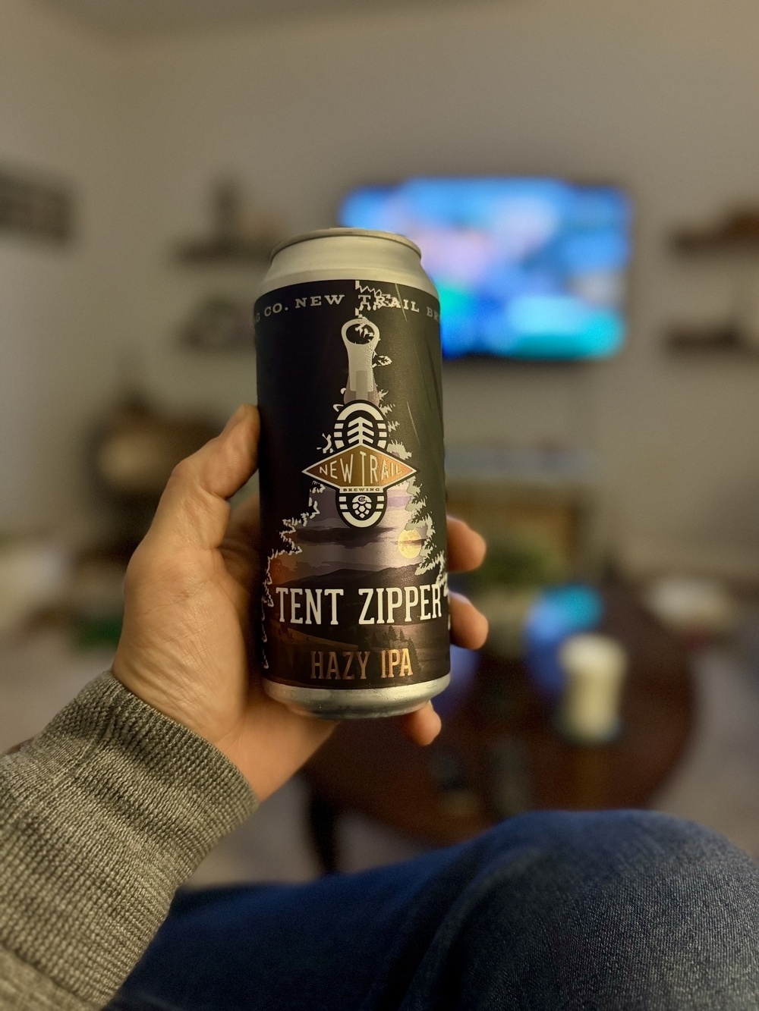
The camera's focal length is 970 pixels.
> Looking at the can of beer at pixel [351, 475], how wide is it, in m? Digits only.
0.059
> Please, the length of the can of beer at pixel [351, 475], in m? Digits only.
0.161
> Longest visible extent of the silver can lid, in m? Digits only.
0.049
